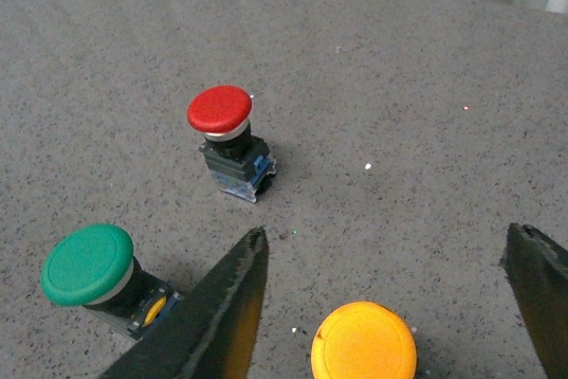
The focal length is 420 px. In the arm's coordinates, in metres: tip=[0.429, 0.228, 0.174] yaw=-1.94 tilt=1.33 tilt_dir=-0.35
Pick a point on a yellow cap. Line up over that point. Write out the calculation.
Yellow cap: at (365, 349)
Where the gripper would land: (377, 349)
Offset right in the picture ≈ -0.004 m
Offset up in the picture ≈ 0.000 m
Picture right, in the arm's axes = (cos(yaw), sin(yaw)) = (cos(-1.94), sin(-1.94)) = (-0.361, -0.933)
Picture up, in the arm's axes = (-sin(yaw), cos(yaw)) = (0.933, -0.361)
Move = offset right * picture right + offset up * picture up = -0.004 * (-0.361, -0.933) + 0.000 * (0.933, -0.361) = (0.001, 0.004) m
New position = tip + move = (0.429, 0.228) + (0.001, 0.004) = (0.430, 0.232) m
Length of the move = sqrt(0.001^2 + 0.004^2) = 0.004 m
Lined up already (within 0.02 m)? 0.004 < 0.02, so yes
